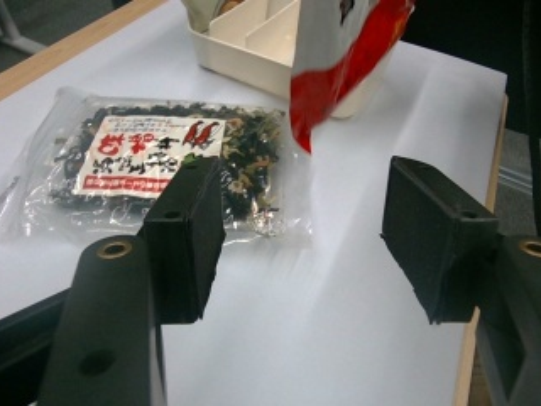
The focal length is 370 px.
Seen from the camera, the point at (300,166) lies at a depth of 35.7 cm.
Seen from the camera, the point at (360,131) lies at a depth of 40.6 cm.
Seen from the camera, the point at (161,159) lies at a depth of 32.9 cm.
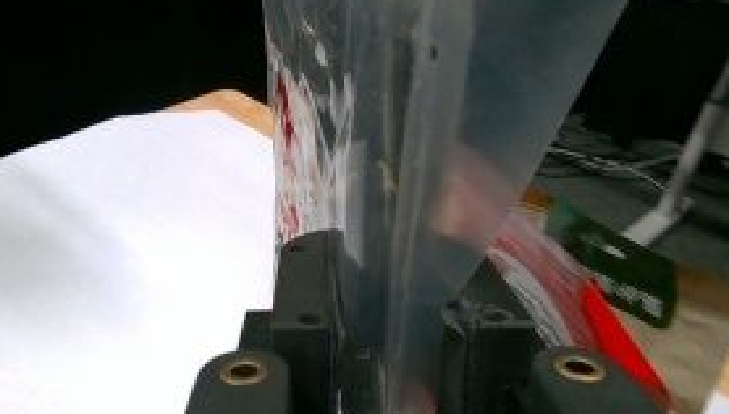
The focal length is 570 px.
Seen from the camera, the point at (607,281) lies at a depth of 29.4 cm.
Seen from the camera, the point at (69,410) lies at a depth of 36.8 cm.
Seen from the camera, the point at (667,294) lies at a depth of 27.3 cm.
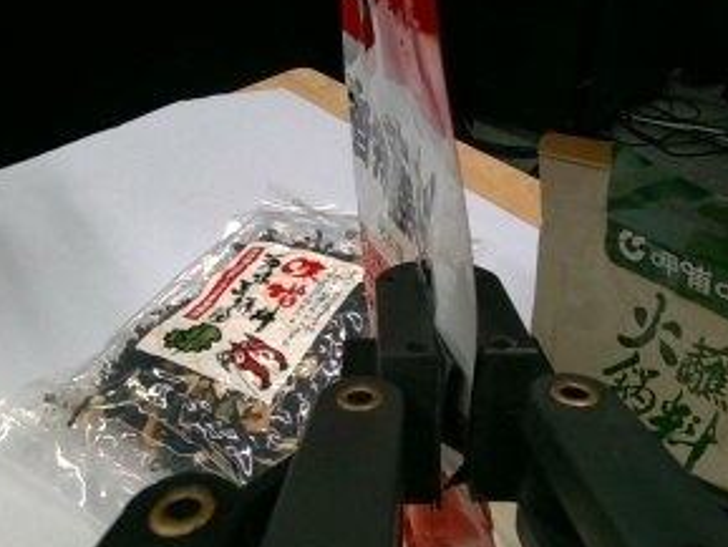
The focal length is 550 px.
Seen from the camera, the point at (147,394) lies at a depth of 31.5 cm.
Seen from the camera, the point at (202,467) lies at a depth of 28.2 cm.
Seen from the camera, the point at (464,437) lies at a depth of 8.4 cm.
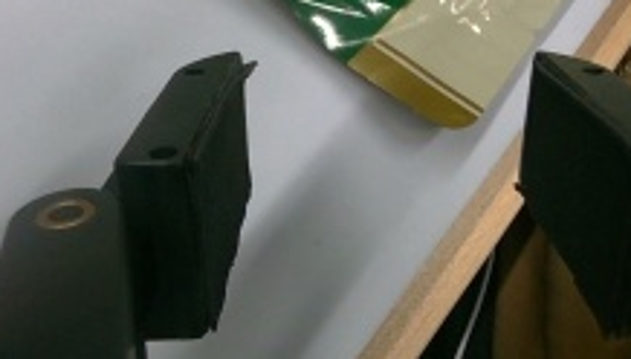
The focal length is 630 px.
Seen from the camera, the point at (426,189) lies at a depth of 14.5 cm.
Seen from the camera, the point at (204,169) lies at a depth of 7.9 cm.
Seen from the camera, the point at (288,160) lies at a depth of 13.9 cm.
